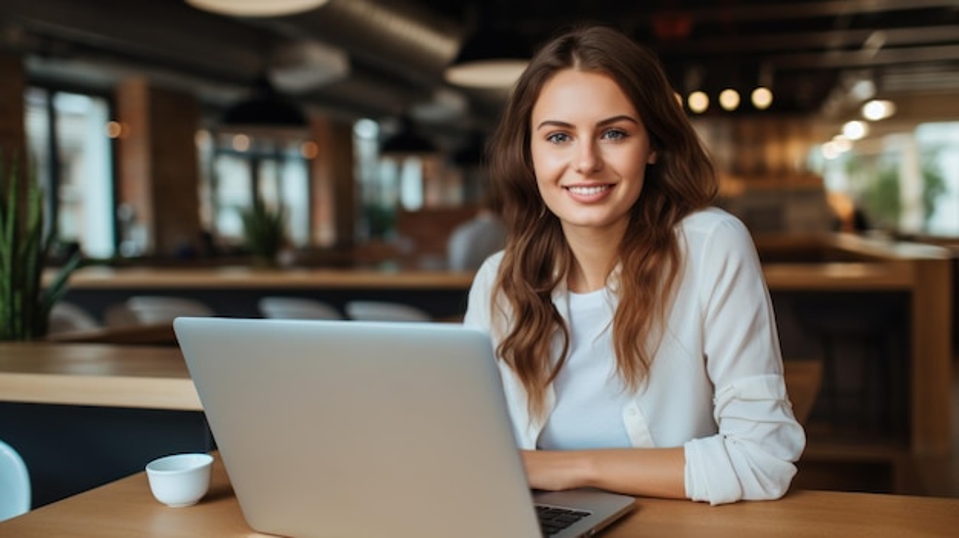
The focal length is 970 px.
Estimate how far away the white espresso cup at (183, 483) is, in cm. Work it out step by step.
Edges: (146, 474), (211, 474)
True size ≈ 9.4 cm
Apparent size = 211 - 146 = 65 px
Depth = focal length × true size / apparent size = 970 × 9.4 / 65 = 140.3 cm
